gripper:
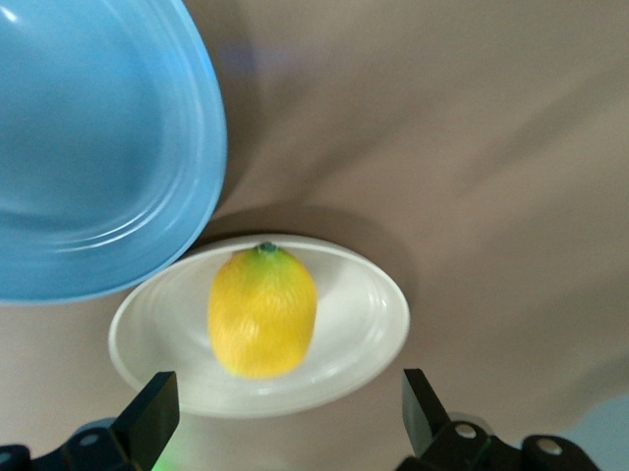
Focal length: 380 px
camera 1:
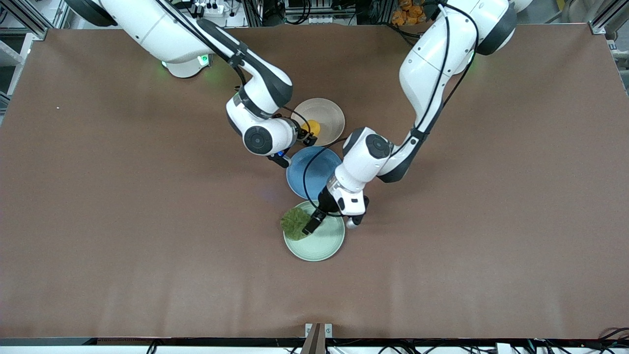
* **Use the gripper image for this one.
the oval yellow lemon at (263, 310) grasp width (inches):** 2.5
